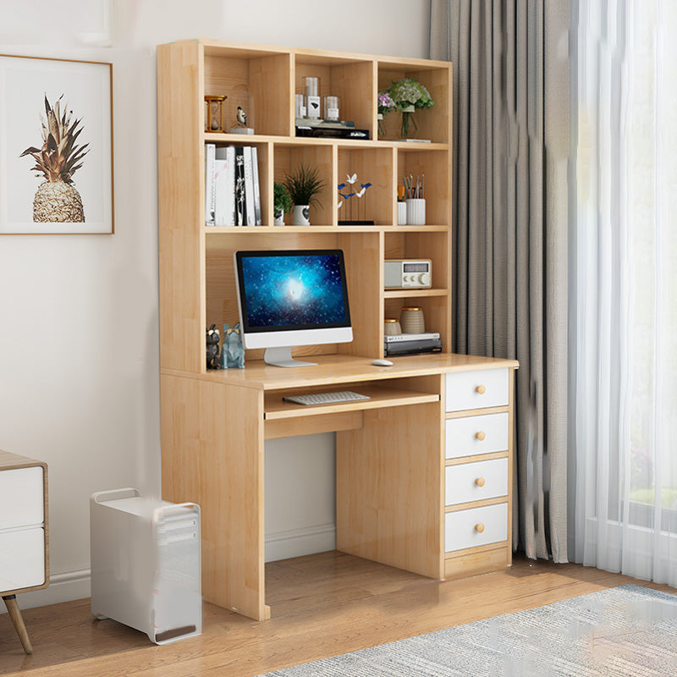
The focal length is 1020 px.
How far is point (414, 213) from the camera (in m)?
4.227
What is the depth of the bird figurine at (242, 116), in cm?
378.1
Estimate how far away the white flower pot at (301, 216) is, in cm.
390.8
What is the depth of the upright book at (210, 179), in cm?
359.0
